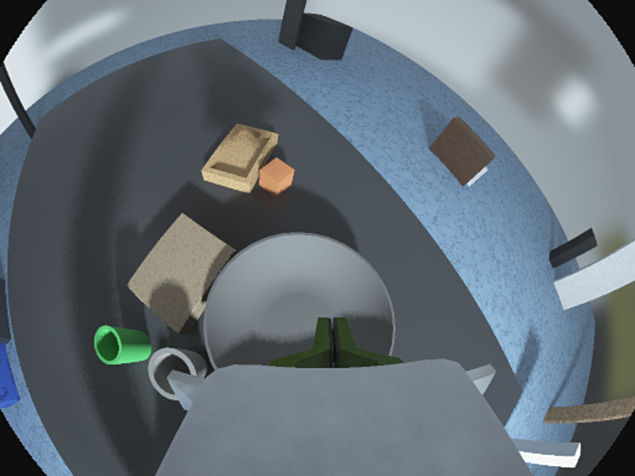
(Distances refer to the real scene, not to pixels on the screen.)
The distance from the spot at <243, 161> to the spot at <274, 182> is 73 mm.
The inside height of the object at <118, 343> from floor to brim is 60 mm.
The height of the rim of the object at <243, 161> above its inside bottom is 12 mm.
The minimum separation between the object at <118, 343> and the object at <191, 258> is 35 mm.
